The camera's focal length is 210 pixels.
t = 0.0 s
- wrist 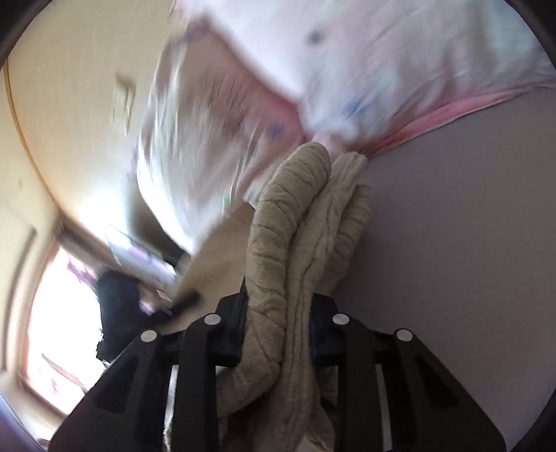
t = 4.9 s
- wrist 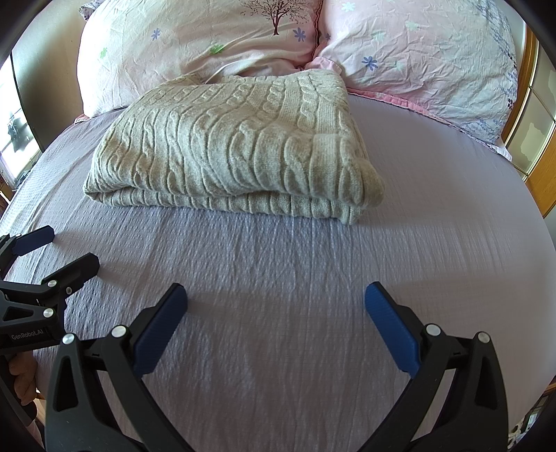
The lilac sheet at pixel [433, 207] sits seven inches from the camera.
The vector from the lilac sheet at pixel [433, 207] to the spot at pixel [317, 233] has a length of six inches.
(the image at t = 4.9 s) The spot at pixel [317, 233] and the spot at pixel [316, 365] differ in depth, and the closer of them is the spot at pixel [316, 365].
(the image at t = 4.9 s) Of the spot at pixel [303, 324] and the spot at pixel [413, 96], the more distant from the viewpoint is the spot at pixel [413, 96].
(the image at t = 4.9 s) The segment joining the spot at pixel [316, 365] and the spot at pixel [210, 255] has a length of four inches.
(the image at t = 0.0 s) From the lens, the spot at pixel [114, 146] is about twenty-two inches away.
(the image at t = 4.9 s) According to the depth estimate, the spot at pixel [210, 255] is six inches from the camera.
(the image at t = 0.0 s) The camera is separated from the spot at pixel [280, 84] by nine inches.
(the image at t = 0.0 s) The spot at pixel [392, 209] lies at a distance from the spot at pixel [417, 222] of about one inch.
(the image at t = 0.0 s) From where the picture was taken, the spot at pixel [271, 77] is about eight inches away.
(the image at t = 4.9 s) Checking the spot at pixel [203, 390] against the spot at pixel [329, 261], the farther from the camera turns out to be the spot at pixel [329, 261].
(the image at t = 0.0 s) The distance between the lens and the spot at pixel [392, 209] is seven inches.
